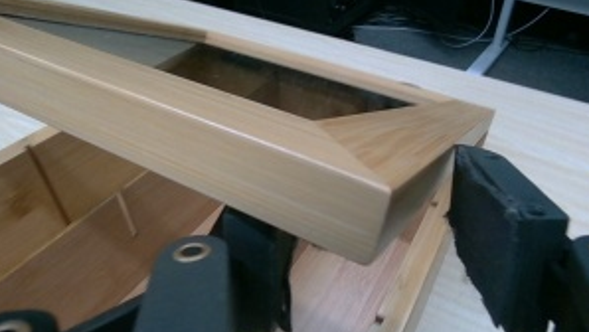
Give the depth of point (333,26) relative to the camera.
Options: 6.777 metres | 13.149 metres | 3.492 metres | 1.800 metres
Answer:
1.800 metres
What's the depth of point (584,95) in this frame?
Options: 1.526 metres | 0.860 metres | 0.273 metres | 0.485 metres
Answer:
1.526 metres
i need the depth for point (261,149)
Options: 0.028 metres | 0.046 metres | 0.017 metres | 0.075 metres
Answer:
0.075 metres
